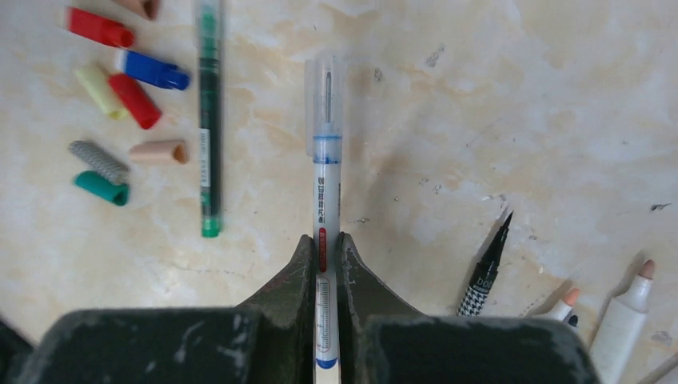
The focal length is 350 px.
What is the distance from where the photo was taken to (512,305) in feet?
0.53

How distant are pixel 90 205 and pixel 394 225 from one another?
190 millimetres

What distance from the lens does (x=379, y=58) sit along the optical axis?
154 mm

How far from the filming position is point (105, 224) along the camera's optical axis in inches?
8.49

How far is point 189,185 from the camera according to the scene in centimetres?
19.3

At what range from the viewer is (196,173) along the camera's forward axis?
0.625 ft

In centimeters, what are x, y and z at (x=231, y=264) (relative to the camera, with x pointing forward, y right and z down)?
(19.7, -6.1, 4.0)

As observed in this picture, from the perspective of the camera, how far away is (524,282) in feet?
0.51

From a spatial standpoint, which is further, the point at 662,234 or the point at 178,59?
the point at 178,59

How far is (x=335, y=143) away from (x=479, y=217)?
0.07 meters

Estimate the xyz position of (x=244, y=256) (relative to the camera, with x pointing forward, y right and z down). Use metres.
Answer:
(0.193, -0.053, 0.035)

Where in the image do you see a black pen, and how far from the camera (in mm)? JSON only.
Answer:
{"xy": [484, 267], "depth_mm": 155}

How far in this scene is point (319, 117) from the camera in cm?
13.7

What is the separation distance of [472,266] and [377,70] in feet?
0.33

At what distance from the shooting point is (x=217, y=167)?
18.3 cm

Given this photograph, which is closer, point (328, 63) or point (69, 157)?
point (328, 63)

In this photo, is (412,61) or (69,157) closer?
(412,61)

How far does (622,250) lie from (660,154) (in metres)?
0.04

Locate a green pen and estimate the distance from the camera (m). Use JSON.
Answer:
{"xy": [209, 120], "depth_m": 0.174}

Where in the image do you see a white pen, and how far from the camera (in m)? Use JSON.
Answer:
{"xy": [324, 172], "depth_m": 0.133}
